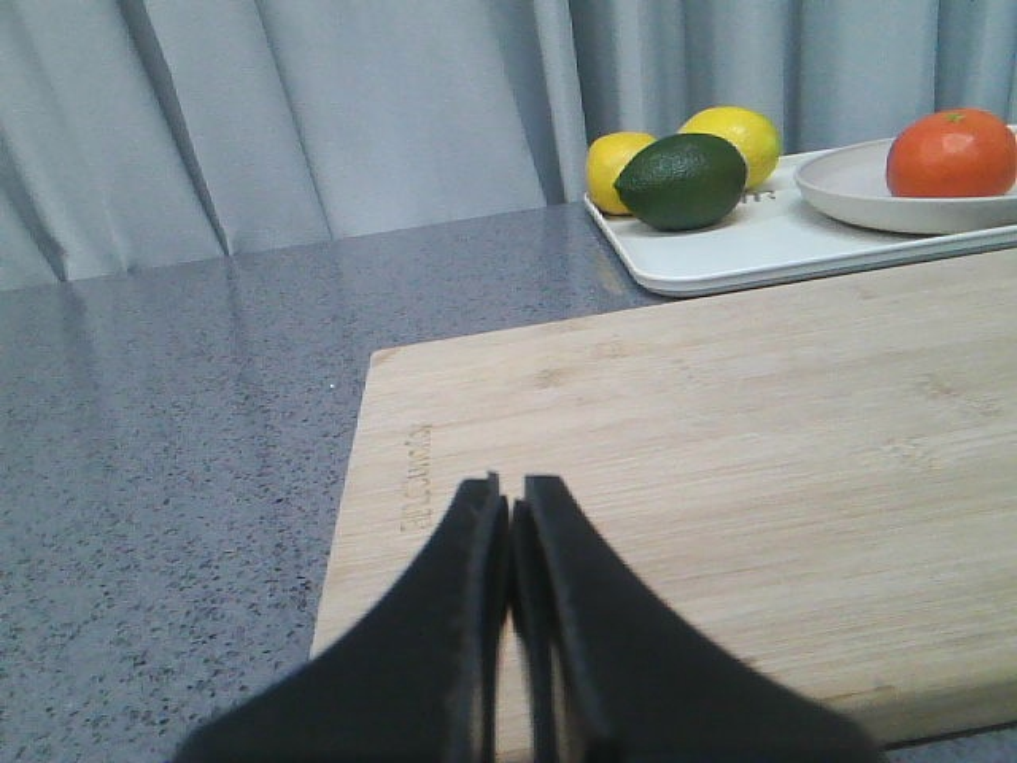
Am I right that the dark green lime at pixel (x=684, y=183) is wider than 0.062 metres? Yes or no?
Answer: Yes.
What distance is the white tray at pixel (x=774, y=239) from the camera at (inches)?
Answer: About 19.7 inches.
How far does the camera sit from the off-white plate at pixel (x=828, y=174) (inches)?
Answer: About 22.7 inches.
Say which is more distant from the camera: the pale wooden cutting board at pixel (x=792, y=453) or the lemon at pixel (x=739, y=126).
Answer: The lemon.
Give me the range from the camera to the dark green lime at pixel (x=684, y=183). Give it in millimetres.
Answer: About 512 millimetres.
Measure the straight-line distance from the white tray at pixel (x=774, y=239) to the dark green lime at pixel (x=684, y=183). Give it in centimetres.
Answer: About 6.8 centimetres.
